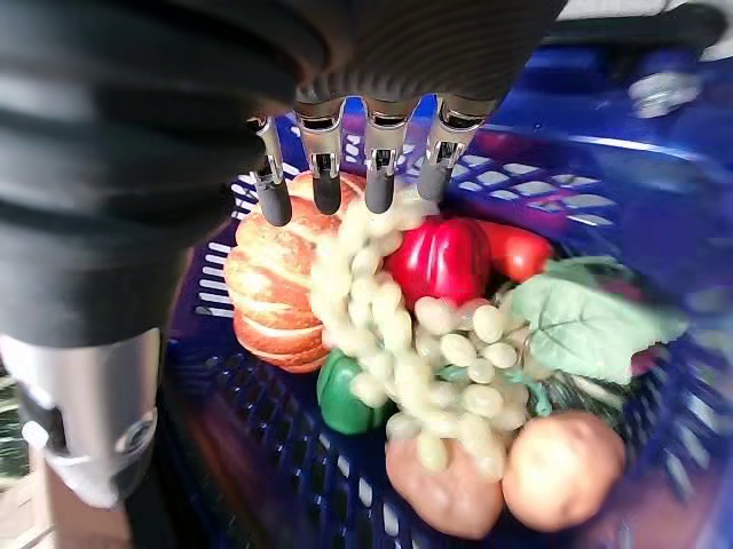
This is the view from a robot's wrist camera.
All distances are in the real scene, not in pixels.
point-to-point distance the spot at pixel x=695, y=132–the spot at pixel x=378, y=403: 24.9 centimeters
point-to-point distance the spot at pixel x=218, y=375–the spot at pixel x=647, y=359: 34.1 centimeters
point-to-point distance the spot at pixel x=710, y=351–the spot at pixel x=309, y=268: 24.6 centimeters
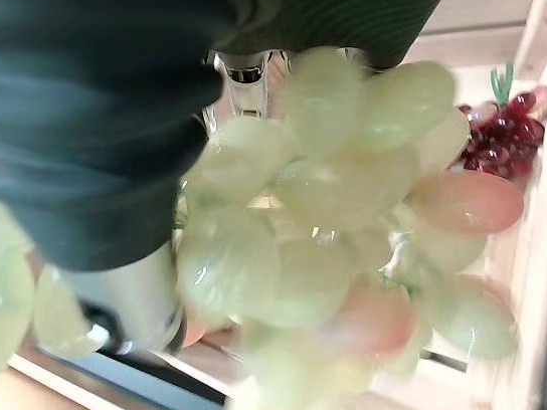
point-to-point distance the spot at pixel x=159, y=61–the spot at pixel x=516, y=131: 35.1 centimeters
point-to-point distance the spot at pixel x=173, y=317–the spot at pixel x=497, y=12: 42.5 centimeters
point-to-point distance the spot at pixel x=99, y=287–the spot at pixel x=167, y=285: 1.3 centimeters
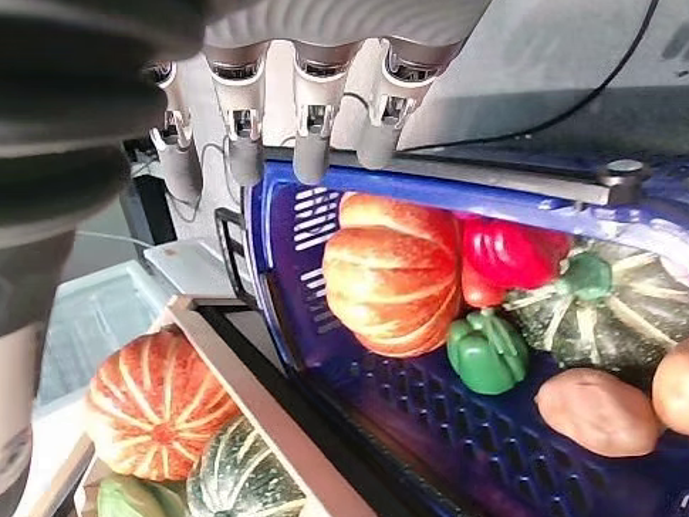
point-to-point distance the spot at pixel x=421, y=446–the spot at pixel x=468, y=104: 46.3 centimeters
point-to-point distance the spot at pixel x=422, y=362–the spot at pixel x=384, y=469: 15.3 centimeters
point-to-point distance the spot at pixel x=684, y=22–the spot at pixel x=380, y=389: 46.8 centimeters
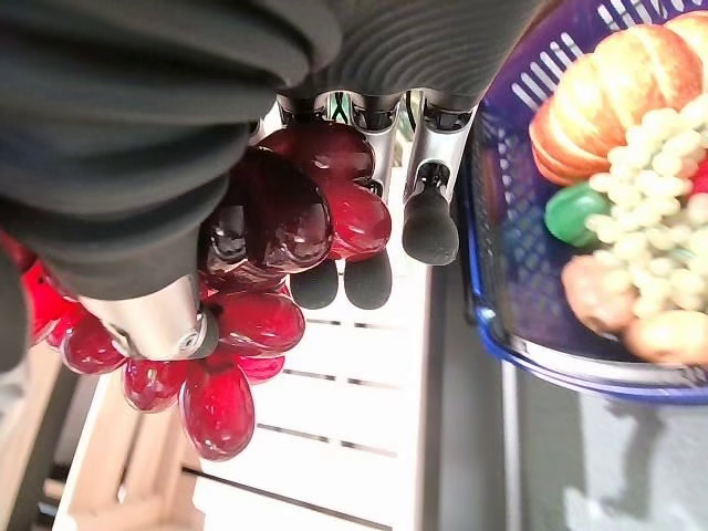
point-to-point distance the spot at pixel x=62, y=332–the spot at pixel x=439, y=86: 13.7 centimeters
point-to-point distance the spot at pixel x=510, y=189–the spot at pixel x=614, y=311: 19.0 centimeters
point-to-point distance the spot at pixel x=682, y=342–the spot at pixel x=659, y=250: 9.4 centimeters
